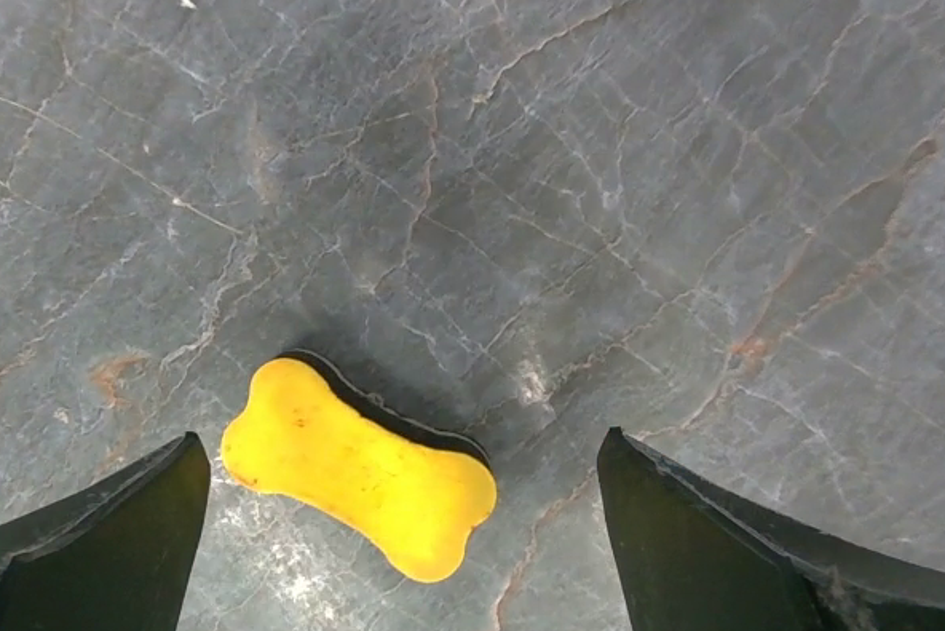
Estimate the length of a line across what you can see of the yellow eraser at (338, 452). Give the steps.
Real span ≈ 6.8 cm
Edges: (248, 402), (473, 527)
Apparent span = sqrt((473 - 248)^2 + (527 - 402)^2) = 257 px
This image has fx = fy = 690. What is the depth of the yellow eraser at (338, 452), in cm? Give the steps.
Depth = focal length * real span / apparent span = 690 * 6.8 / 257 = 18.3 cm
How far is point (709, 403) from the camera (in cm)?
19.0
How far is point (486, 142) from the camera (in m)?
0.18
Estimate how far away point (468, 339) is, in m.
0.19
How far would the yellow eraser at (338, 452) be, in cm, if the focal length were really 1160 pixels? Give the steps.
Depth = focal length * real span / apparent span = 1160 * 6.8 / 257 = 30.7 cm
